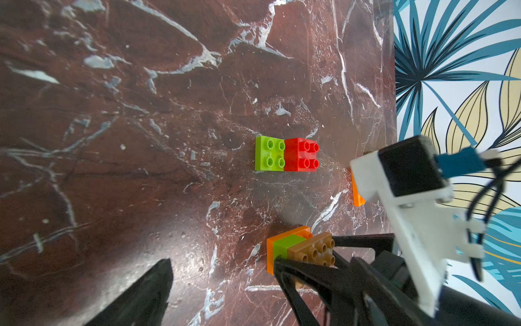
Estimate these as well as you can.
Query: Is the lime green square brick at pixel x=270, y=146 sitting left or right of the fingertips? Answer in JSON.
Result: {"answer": "right"}
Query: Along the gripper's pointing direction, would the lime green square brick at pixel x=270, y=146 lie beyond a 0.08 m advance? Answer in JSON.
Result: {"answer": true}
